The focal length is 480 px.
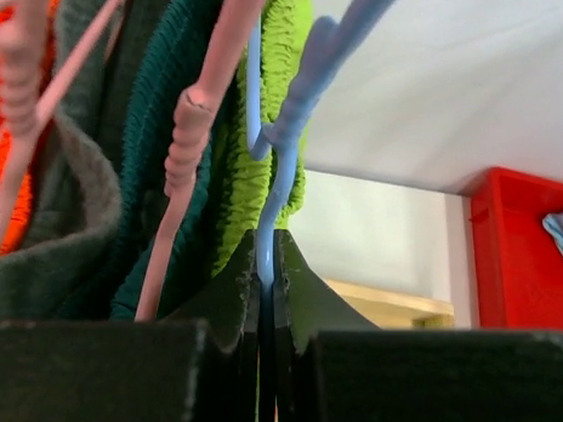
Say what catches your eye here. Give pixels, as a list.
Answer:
- lime green waistband (288, 24)
- blue hanger (300, 96)

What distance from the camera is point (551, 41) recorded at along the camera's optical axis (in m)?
0.46

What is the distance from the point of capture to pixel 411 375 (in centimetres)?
3.3

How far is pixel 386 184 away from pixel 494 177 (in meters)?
0.15

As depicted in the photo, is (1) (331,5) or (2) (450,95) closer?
(1) (331,5)

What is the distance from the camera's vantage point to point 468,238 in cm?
70.4

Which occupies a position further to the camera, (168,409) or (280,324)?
(280,324)

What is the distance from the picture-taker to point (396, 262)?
0.66 meters

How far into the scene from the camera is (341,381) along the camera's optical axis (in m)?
0.03

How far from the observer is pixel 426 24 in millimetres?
448

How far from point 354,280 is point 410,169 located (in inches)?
7.21

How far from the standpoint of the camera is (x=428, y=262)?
0.67 metres

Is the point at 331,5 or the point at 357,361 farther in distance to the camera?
the point at 331,5

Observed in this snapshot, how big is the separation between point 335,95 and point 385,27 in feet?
0.36

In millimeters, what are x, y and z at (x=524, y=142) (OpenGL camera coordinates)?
(315, 90, -616)

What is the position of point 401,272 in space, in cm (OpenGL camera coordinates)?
(16.2, -8.2, -65.3)

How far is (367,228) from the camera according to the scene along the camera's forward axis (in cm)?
66.9

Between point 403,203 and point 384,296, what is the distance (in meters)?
0.18
